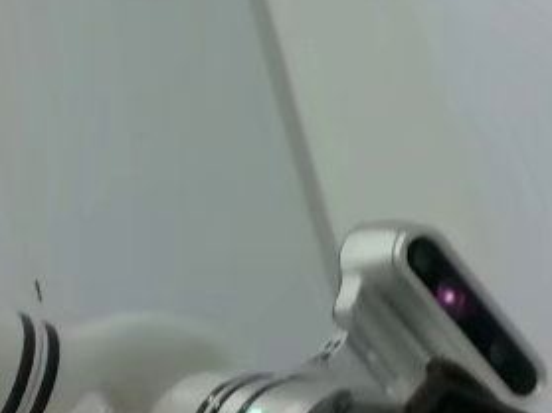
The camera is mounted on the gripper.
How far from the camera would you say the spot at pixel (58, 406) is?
0.56m.
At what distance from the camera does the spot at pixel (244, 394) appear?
0.49m.
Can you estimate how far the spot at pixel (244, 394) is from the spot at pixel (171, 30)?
1.09m.
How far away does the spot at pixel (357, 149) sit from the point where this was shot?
1.34m.
